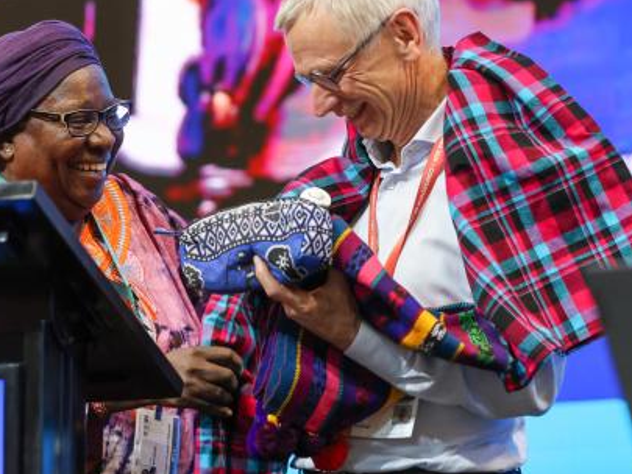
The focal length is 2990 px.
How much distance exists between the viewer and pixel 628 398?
2.43 metres

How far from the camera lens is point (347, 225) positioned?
4278 mm

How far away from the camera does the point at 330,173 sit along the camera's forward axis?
15.6 feet

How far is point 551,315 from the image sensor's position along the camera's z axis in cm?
419

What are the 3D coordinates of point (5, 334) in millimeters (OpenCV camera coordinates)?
(-339, 106, 3256)

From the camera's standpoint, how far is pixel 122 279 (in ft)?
16.4

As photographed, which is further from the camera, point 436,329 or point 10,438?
point 436,329

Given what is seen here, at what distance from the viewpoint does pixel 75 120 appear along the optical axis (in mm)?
5026

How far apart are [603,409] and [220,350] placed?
169 cm

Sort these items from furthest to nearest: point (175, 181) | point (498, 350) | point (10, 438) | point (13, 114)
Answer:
point (175, 181)
point (13, 114)
point (498, 350)
point (10, 438)

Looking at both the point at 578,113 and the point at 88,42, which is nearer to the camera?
the point at 578,113

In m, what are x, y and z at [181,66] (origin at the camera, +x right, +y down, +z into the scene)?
(-0.32, -0.41, 7.14)

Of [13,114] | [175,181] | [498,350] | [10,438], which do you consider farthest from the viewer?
[175,181]

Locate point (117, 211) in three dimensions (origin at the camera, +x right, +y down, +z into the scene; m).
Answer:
(-0.35, -0.05, 5.34)

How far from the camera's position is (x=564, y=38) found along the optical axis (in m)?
6.54

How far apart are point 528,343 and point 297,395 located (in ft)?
1.18

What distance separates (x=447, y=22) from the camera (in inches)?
265

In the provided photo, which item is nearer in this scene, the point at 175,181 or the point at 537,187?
the point at 537,187

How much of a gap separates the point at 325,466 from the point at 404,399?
17cm

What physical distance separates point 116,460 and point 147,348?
111 centimetres

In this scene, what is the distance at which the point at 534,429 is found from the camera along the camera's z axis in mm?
6204

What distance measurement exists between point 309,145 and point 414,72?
228 centimetres

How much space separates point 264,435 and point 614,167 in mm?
682
